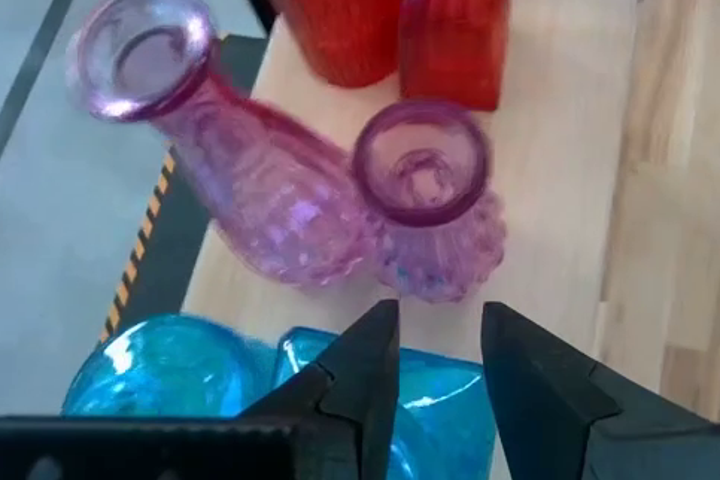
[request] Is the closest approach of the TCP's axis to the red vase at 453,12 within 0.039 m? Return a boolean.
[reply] False
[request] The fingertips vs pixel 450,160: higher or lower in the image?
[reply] Lower
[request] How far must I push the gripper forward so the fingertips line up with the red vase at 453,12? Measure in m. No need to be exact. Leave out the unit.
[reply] 0.12
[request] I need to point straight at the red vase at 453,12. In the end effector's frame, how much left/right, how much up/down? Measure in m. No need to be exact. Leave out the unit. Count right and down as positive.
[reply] [0.01, -0.08]
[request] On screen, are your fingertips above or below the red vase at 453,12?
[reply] Below
